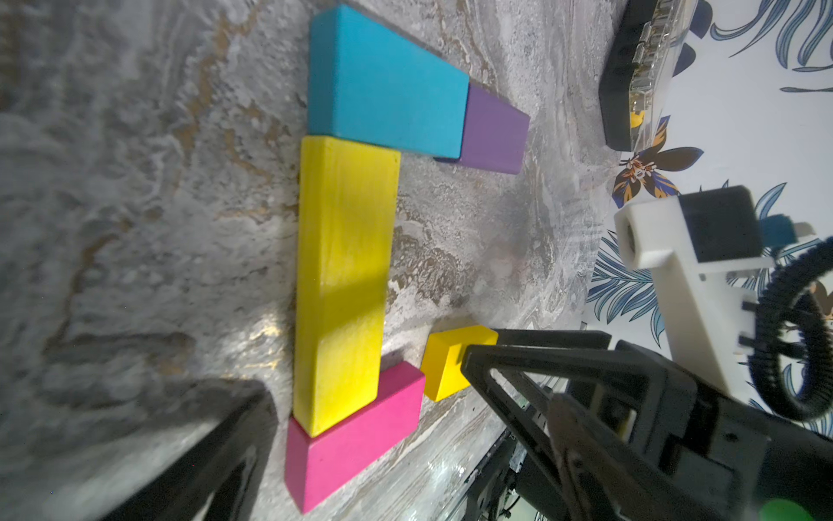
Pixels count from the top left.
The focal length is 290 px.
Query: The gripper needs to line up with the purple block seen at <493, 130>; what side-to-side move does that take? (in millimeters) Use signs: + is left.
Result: -38
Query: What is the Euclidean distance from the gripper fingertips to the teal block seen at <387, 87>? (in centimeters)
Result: 9.5
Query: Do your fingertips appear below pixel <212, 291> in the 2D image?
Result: yes
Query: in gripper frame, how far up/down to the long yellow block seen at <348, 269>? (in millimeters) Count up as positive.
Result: 41
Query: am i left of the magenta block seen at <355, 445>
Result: no
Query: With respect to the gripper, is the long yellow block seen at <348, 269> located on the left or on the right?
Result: left
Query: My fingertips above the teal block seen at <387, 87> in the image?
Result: no
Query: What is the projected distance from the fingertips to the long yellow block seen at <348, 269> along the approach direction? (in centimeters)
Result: 1.6
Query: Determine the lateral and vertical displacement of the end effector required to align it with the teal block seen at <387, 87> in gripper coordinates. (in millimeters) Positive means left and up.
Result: (7, 89)
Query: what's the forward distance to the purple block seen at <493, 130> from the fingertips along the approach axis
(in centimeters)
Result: 7.8
